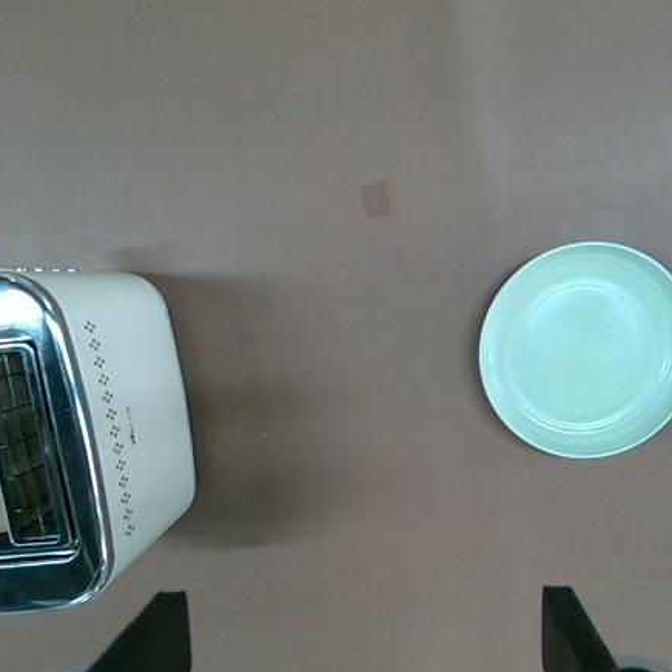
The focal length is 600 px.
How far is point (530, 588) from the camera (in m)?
0.607
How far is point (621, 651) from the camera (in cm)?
61.5
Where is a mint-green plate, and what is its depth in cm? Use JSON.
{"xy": [589, 352], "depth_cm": 55.9}
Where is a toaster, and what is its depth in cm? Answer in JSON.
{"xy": [133, 416], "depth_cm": 47.2}
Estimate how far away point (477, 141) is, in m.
0.538
